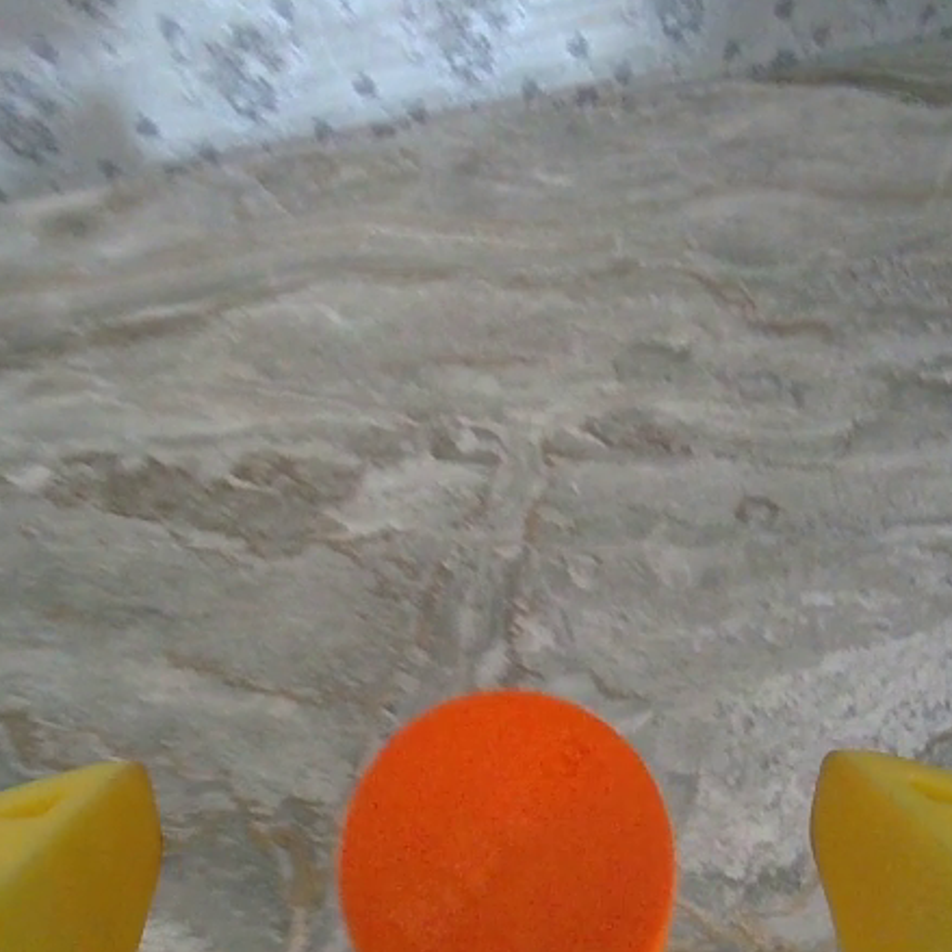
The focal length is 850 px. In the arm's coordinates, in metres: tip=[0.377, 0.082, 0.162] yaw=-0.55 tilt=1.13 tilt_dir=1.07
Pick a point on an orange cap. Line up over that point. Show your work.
Orange cap: pixel (508, 853)
Where the gripper would land: (509, 871)
Error right in the image ≈ 0.000 m
Error up in the image ≈ 0.002 m
Image right, in the arm's axes = (cos(yaw), sin(yaw)) = (cos(-0.55), sin(-0.55)) = (0.853, -0.523)
Image up, in the arm's axes = (-sin(yaw), cos(yaw)) = (0.523, 0.853)
Move = error right × image right + error up × image up = 0.000 × (0.853, -0.523) + 0.002 × (0.523, 0.853) = (0.001, 0.002) m
New position = tip + move = (0.377, 0.082) + (0.001, 0.002) = (0.378, 0.084) m
Distance to move = √(0.001² + 0.002²) = 0.002 m
Already lined up (within 0.02 m)? 0.002 < 0.02, so yes
